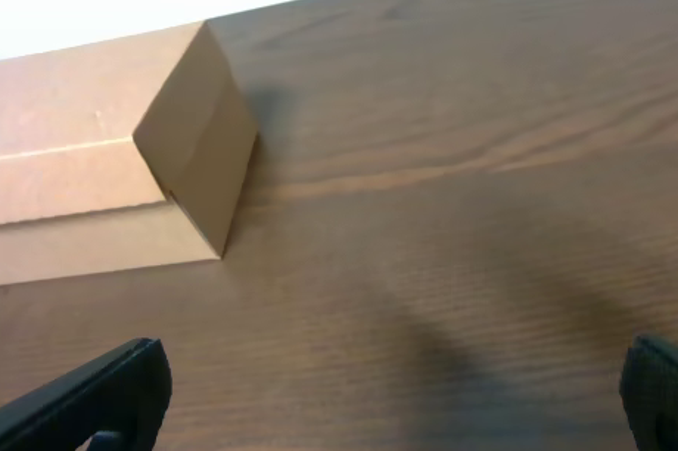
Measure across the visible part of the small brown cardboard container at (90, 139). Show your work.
Real span ≈ 15.2 cm
Edge pixels: (72, 49), (100, 271)
Apparent span = √((100 - 72)² + (271 - 49)²) = 224 px
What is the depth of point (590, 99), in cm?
35.3
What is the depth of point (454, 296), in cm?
25.9
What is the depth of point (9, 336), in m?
0.295
